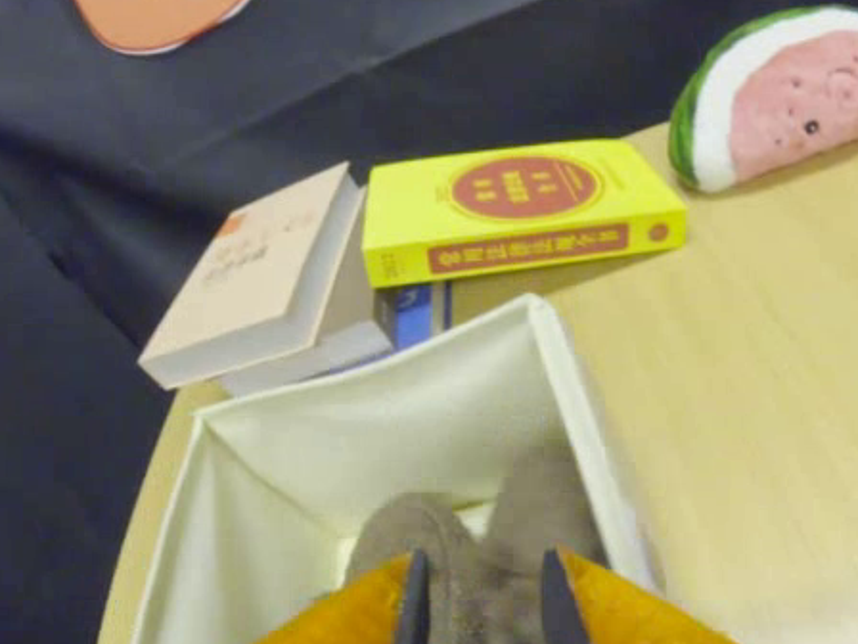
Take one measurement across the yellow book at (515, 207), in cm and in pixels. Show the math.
Actual size ≈ 26.5 cm
Endpoints: (364, 227), (670, 188)
Size in the image = sqrt((670 - 364)^2 + (227 - 188)^2) = 308 px
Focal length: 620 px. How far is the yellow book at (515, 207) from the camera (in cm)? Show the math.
Distance = focal length * actual size / size in the image = 620 * 26.5 / 308 = 53.3 cm
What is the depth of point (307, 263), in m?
0.49
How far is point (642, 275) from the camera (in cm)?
50.4
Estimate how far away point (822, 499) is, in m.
0.28
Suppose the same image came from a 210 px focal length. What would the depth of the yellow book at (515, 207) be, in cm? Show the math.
Distance = focal length * actual size / size in the image = 210 * 26.5 / 308 = 18.1 cm
